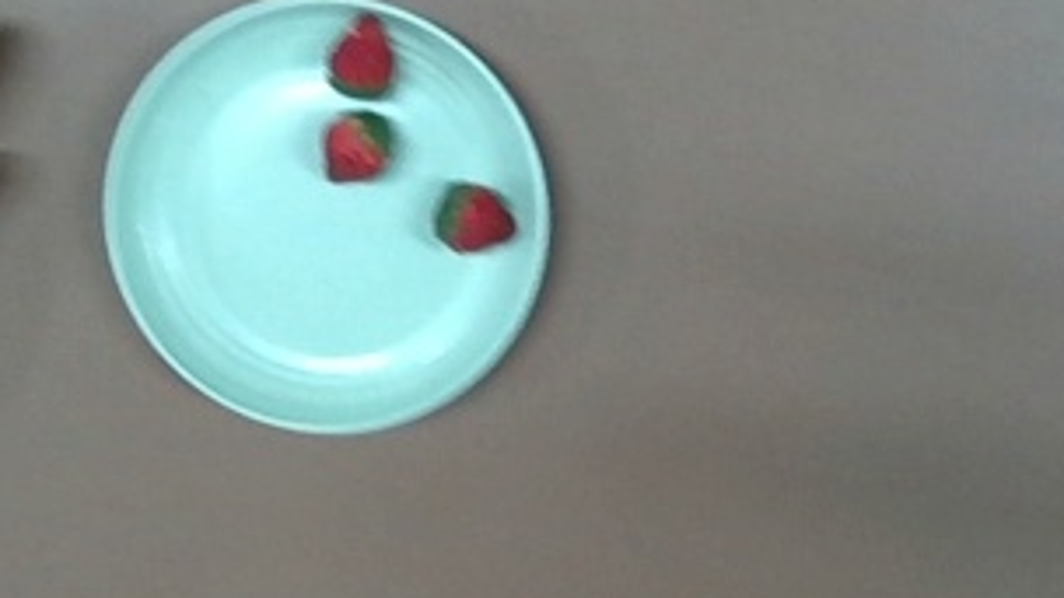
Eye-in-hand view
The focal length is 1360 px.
- Is the width of the plate at (274, 285) smaller than 10 cm?
A. No
B. Yes
- A
- Which vertical direction in the frame gets the plate at (274, 285) over to the berries?
A. down
B. up
- B
